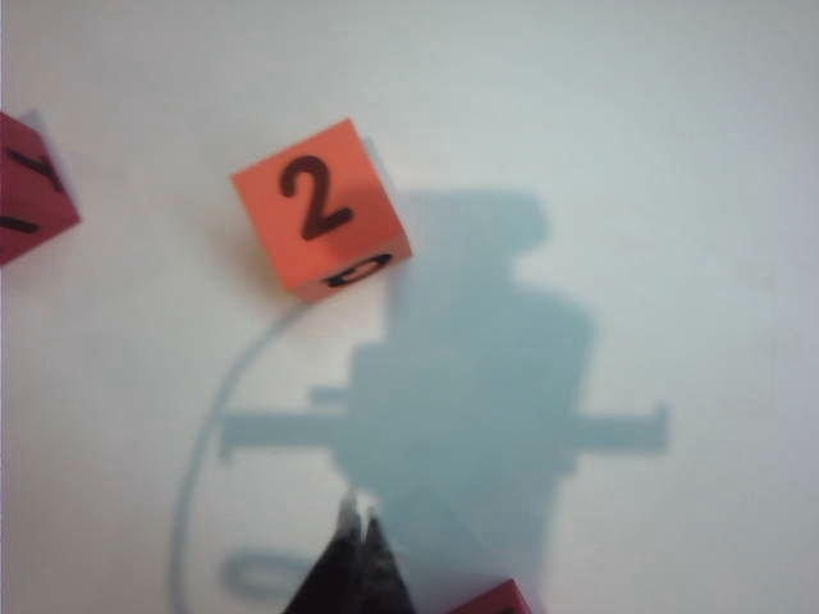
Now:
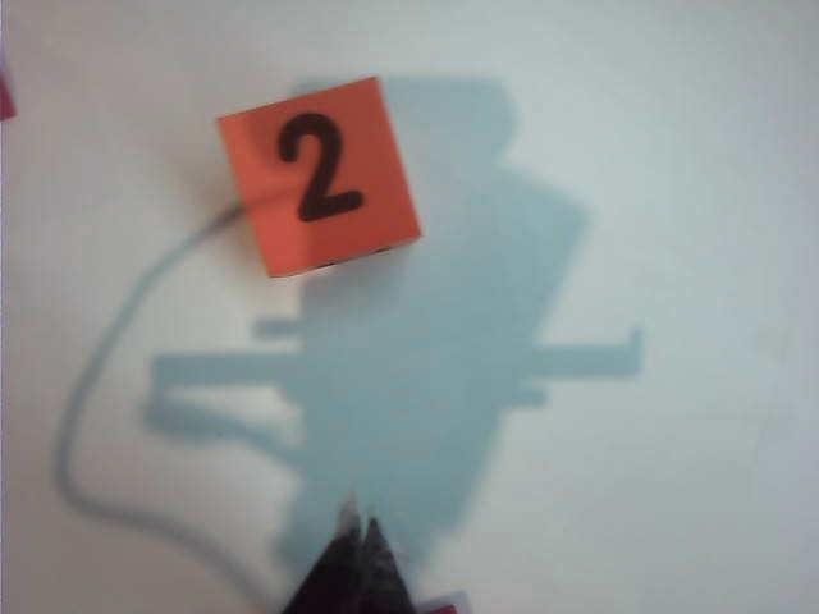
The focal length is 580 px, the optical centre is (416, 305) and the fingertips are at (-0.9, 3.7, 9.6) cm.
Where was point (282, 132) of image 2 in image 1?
[282, 175]
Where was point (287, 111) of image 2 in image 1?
[283, 159]
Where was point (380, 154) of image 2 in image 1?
[361, 175]
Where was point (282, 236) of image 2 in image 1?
[292, 255]
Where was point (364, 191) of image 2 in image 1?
[352, 207]
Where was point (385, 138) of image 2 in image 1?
[363, 162]
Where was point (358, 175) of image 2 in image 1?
[346, 196]
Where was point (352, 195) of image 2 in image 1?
[343, 211]
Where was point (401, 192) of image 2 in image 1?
[382, 201]
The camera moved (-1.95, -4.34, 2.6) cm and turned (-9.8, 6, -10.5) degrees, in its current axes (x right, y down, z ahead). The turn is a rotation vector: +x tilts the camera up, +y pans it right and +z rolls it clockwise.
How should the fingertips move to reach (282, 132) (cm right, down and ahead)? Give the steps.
Match in image 1: (282, 175)
Lens distortion: small
Corrected for the turn = (282, 175) rotated by (9.8, -6, 10.5) degrees = (244, 30)
Parallax in y = 30 - 132 = -102 px
Pixels from centre = 30 - 305 = -275 px
Depth = (focal length * move down - pixels from centre * move ahead) / parallax = (580 * (-4.34) - (-275) * 2.6) / (-102) = (-2517.2 - (-715)) / (-102) = -1802.2 / (-102) = 17.7 cm
Right of the camera = (x - centre x) * depth / focal length = (282 - 416) * 17.7 / 580 = -4.1 cm
Down from the camera = (y - centre y) * depth / focal length = (132 - 305) * 17.7 / 580 = -5.3 cm
From the fingertips = (right, down, depth) - fingertips = (-4.1, -5.3, 17.7) - (-0.9, 3.7, 9.6) = (-3.2, -9.0, 8.1) cm
If I closed now, would that point be between the fingertips? no
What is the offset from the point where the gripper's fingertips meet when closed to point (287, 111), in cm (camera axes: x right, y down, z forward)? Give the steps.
Match in image 1: (283, 159)
Lens distortion: small
Corrected for the turn = (283, 159) rotated by (9.8, -6, 10.5) degrees = (248, 11)
Parallax in y = 11 - 111 = -100 px
Pixels from centre = 11 - 305 = -294 px
Depth = (focal length * move down - pixels from centre * move ahead) / parallax = (580 * (-4.34) - (-294) * 2.6) / (-100) = (-2517.2 - (-764.4)) / (-100) = -1752.8 / (-100) = 17.5 cm
Right of the camera = (x - centre x) * depth / focal length = (287 - 416) * 17.5 / 580 = -3.9 cm
Down from the camera = (y - centre y) * depth / focal length = (111 - 305) * 17.5 / 580 = -5.9 cm
From the fingertips = (right, down, depth) - fingertips = (-3.9, -5.9, 17.5) - (-0.9, 3.7, 9.6) = (-3.0, -9.6, 7.9) cm
If I closed now, would that point be between the fingertips? no
